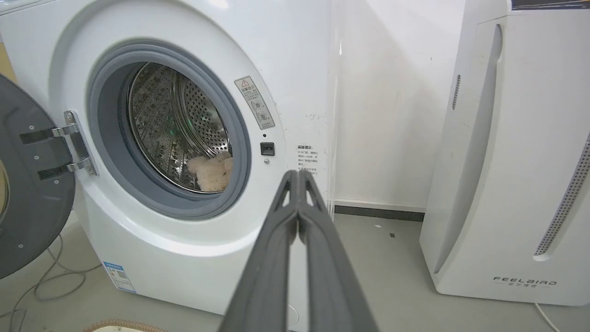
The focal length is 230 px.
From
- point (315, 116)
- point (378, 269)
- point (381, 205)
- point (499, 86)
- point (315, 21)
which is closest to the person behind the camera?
point (315, 21)

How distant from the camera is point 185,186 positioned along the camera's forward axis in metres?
0.579

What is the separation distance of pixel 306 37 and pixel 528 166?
1.593 ft

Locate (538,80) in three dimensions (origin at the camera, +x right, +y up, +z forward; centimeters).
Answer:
(41.4, 14.2, 36.7)

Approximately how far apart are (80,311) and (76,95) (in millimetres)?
625

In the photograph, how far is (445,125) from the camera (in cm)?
59.7

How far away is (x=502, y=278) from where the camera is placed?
1.812ft

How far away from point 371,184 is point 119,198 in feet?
2.707

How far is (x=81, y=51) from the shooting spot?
0.377m

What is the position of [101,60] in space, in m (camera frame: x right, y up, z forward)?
(-0.337, 0.180, 0.379)

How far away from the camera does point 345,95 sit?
0.805m

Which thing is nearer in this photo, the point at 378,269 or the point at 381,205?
the point at 378,269

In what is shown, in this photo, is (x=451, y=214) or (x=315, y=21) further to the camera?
(x=451, y=214)

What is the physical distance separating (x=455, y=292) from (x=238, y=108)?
0.738m

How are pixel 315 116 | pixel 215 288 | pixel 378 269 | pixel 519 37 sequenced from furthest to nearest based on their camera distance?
1. pixel 378 269
2. pixel 215 288
3. pixel 519 37
4. pixel 315 116

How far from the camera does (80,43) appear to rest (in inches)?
14.59

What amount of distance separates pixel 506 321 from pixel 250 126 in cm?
79.3

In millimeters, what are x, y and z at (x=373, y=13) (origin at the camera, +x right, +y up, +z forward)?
(238, 464, 688)

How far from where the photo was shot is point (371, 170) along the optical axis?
0.898m

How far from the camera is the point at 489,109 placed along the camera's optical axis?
436 mm

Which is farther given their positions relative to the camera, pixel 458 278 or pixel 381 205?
pixel 381 205

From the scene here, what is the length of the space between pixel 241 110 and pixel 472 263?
2.118ft

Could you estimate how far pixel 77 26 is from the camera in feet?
1.161
